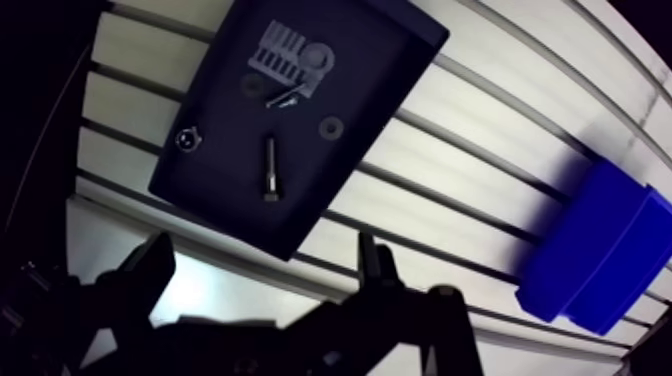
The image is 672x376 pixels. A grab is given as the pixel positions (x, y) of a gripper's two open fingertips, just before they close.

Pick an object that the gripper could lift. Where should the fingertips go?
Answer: [[249, 166], [293, 164]]

